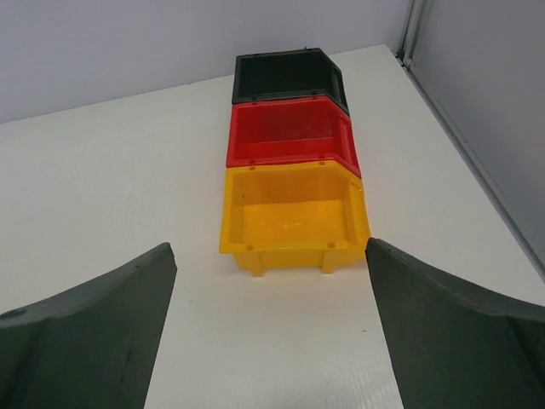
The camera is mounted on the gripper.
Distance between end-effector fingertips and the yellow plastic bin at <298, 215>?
Approximately 31.6cm.
